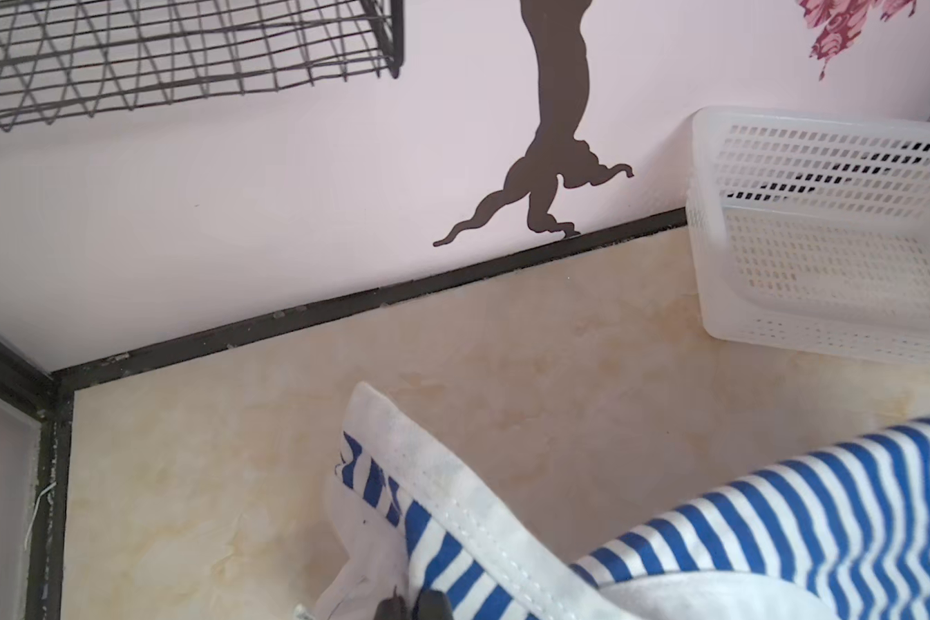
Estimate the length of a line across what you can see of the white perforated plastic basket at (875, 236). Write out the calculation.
Physical size ≈ 25.4 cm
Edges: (869, 358), (886, 120)
Size in the image = sqrt((886 - 869)^2 + (358 - 120)^2) = 239 px
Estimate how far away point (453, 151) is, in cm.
46.0
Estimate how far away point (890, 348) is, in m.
0.443
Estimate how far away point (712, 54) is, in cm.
46.7
